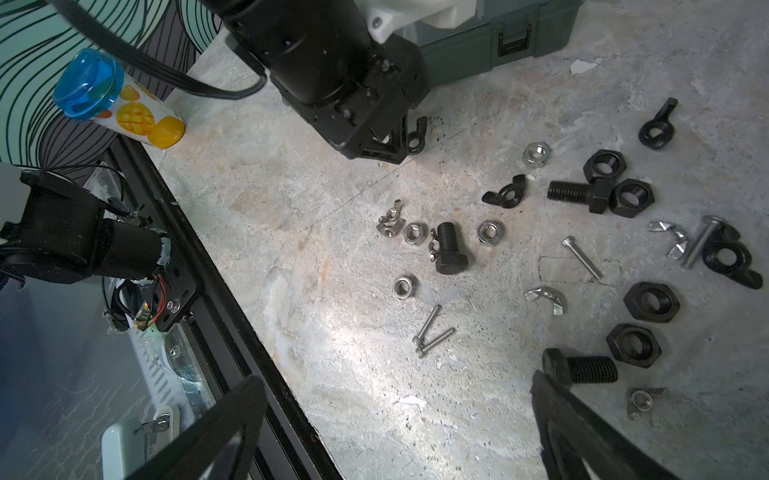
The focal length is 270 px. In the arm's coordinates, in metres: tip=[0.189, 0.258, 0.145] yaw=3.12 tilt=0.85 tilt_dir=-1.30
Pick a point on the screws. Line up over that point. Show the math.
Screws: pixel (437, 339)
Going straight down, the gripper lands at: (444, 362)
Error right in the picture ≈ -0.004 m
Error up in the picture ≈ 0.016 m
Picture right, in the arm's axes = (cos(yaw), sin(yaw)) = (cos(3.12), sin(3.12)) = (-1.000, 0.022)
Picture up, in the arm's axes = (-sin(yaw), cos(yaw)) = (-0.022, -1.000)
Move = error right × picture right + error up × picture up = -0.004 × (-1.000, 0.022) + 0.016 × (-0.022, -1.000) = (0.004, -0.016) m
Target = tip + move = (0.189, 0.258) + (0.004, -0.016) = (0.193, 0.242) m
Length of the move = √(0.004² + (-0.016)²) = 0.016 m
Lined up to begin with (within 0.02 m)? 0.016 < 0.02, so yes
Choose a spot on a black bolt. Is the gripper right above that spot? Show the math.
Black bolt: pixel (583, 371)
Going straight down, the gripper lands at: (444, 362)
Error right in the picture ≈ 0.094 m
Error up in the picture ≈ -0.001 m
Picture right, in the arm's axes = (cos(yaw), sin(yaw)) = (cos(3.12), sin(3.12)) = (-1.000, 0.022)
Picture up, in the arm's axes = (-sin(yaw), cos(yaw)) = (-0.022, -1.000)
Move = error right × picture right + error up × picture up = 0.094 × (-1.000, 0.022) + (-0.001) × (-0.022, -1.000) = (-0.094, 0.003) m
Target = tip + move = (0.189, 0.258) + (-0.094, 0.003) = (0.095, 0.261) m
Length of the move = √((-0.094)² + 0.003²) = 0.094 m
Lined up (within 0.02 m)? 0.094 ≥ 0.02, so no
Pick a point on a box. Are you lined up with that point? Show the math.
Box: pixel (499, 37)
Going straight down, the gripper lands at: (444, 362)
Error right in the picture ≈ 0.069 m
Error up in the picture ≈ 0.259 m
Picture right, in the arm's axes = (cos(yaw), sin(yaw)) = (cos(3.12), sin(3.12)) = (-1.000, 0.022)
Picture up, in the arm's axes = (-sin(yaw), cos(yaw)) = (-0.022, -1.000)
Move = error right × picture right + error up × picture up = 0.069 × (-1.000, 0.022) + 0.259 × (-0.022, -1.000) = (-0.075, -0.257) m
Target = tip + move = (0.189, 0.258) + (-0.075, -0.257) = (0.114, 0.001) m
Length of the move = √((-0.075)² + (-0.257)²) = 0.268 m
Lined up (within 0.02 m)? 0.268 ≥ 0.02, so no
